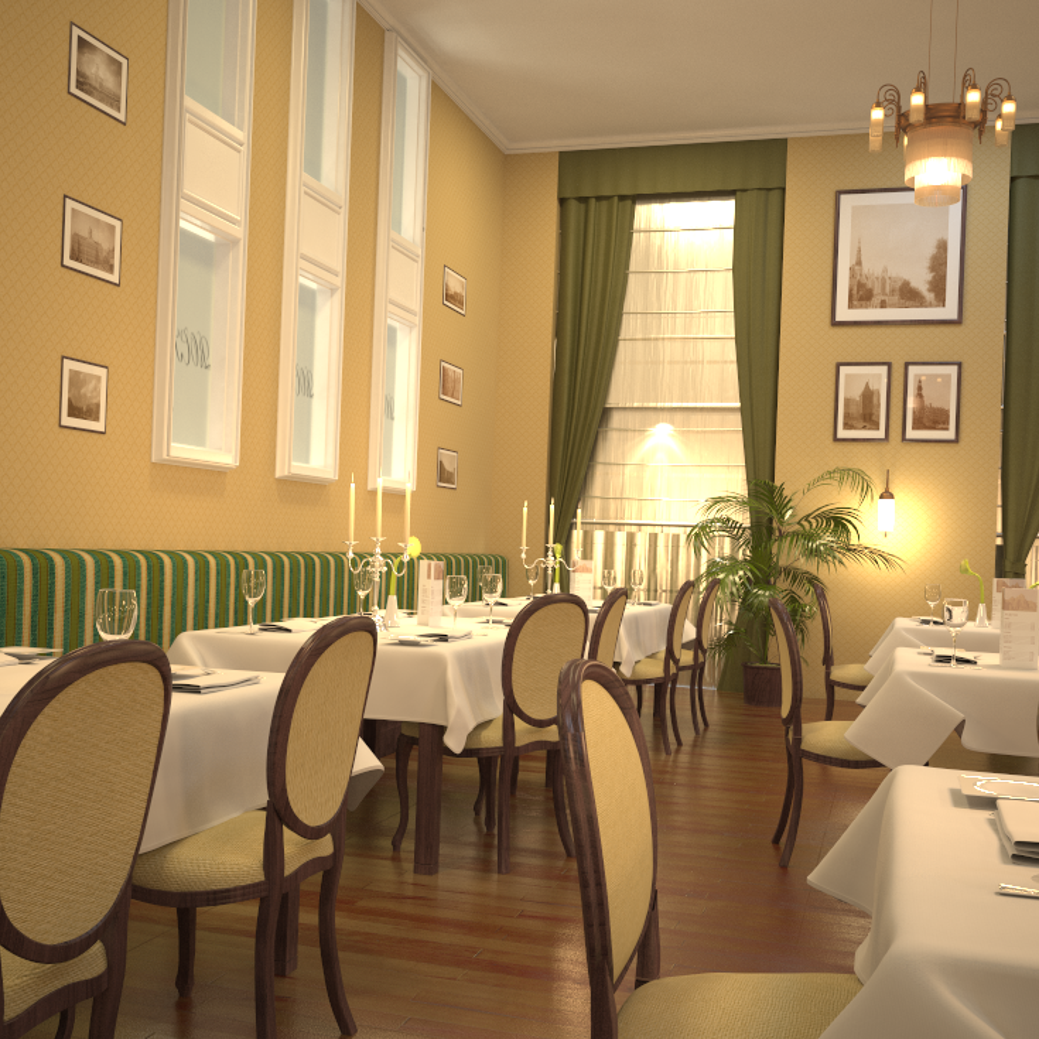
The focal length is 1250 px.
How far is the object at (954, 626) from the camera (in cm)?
432.0
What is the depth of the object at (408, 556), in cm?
512.3
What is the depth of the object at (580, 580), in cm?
778.5
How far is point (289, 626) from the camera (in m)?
4.751
